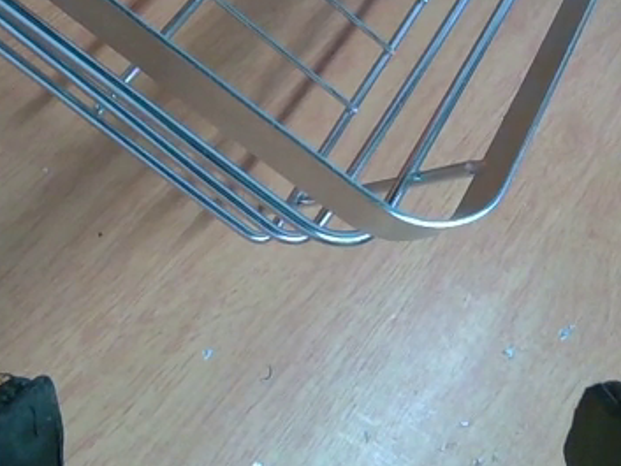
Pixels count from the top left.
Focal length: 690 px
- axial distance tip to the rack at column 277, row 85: 17.2 centimetres
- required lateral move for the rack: left
